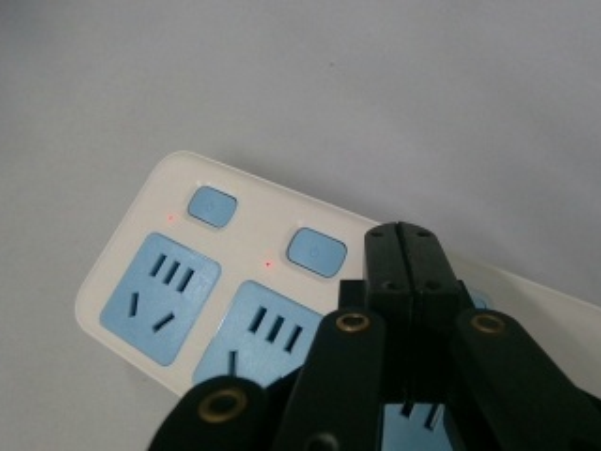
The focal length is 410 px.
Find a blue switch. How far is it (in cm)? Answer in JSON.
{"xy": [318, 250], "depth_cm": 12.2}
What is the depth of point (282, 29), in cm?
19.8
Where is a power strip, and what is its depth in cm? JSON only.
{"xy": [209, 290], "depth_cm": 12.6}
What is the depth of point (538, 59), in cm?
15.7
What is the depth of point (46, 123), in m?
0.220
